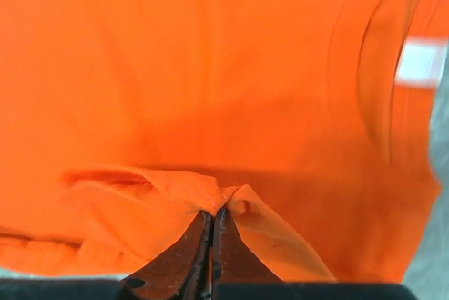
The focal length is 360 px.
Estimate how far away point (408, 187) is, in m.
0.251
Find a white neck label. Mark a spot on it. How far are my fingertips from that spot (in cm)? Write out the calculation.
Where the fingertips would meet: at (214, 217), depth ~ 14.9 cm
White neck label: at (421, 60), depth ~ 23.8 cm
Ahead = object depth - fingertip depth = 23.8 - 14.9 = 8.9 cm
Right of the fingertips ~ 13.5 cm
Down from the fingertips ~ -9.4 cm
Total distance = sqrt(ahead**2 + right**2 + down**2) = sqrt(8.9**2 + 13.5**2 + (-9.4)**2) = 18.7 cm
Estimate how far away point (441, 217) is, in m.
0.261
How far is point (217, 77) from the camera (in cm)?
25.2
